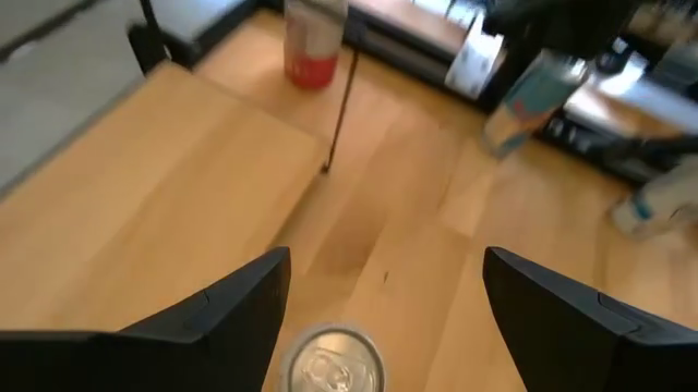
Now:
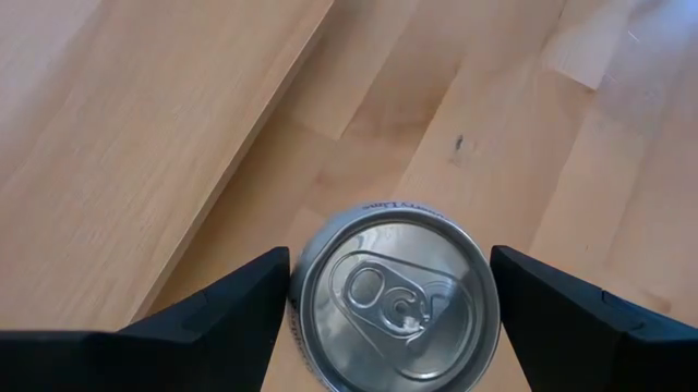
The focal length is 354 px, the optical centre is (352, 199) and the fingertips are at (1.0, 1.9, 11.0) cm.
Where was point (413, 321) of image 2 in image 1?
[342, 386]
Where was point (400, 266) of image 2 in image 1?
[338, 356]
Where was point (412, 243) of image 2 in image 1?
[345, 345]
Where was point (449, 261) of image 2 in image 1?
[364, 356]
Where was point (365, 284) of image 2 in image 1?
[319, 365]
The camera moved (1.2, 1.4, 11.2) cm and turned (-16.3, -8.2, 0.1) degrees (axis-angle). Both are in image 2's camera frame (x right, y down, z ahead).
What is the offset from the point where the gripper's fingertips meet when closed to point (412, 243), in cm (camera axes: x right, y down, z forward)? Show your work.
Same point in image 1: (345, 345)
Lens distortion: small, but there's too little parallax to triangulate reliably
Estimated depth ≈ 9.9 cm
Right of the camera = (x - centre x) * depth / focal length = (412 - 352) * 9.9 / 354 = 1.7 cm
Down from the camera = (y - centre y) * depth / focal length = (243 - 199) * 9.9 / 354 = 1.2 cm
Offset = (right, down, depth) - fingertips = (1.7, 1.2, 9.9) - (1.0, 1.9, 11.0) = (0.7, -0.7, -1.1) cm
Between the fingers? maybe
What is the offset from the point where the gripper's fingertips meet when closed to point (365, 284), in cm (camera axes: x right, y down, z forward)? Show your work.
Same point in image 1: (319, 365)
Lens distortion: small, but there's too little parallax to triangulate reliably
Estimated depth ≈ 9.6 cm
Right of the camera = (x - centre x) * depth / focal length = (365 - 352) * 9.6 / 354 = 0.4 cm
Down from the camera = (y - centre y) * depth / focal length = (284 - 199) * 9.6 / 354 = 2.3 cm
Offset = (right, down, depth) - fingertips = (0.4, 2.3, 9.6) - (1.0, 1.9, 11.0) = (-0.6, 0.4, -1.4) cm
Between the fingers? yes
